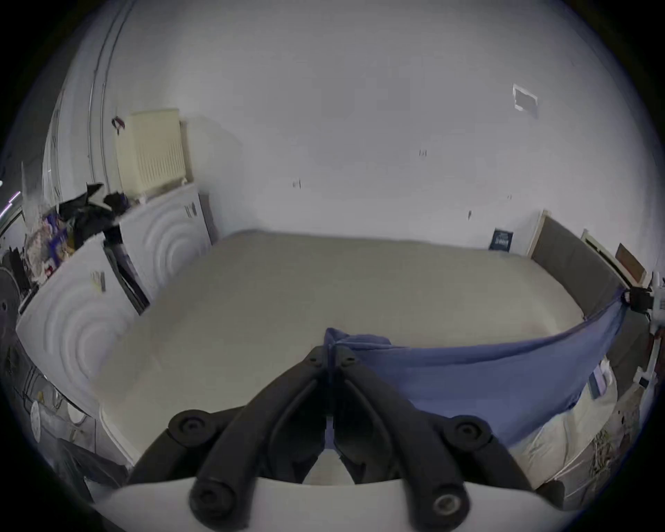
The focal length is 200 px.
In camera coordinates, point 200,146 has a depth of 0.89 m.
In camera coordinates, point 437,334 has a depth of 0.50 m.
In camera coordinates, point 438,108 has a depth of 0.66 m.
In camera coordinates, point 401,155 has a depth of 0.82 m.
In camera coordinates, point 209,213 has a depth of 1.13 m.
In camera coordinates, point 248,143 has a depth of 0.87 m.
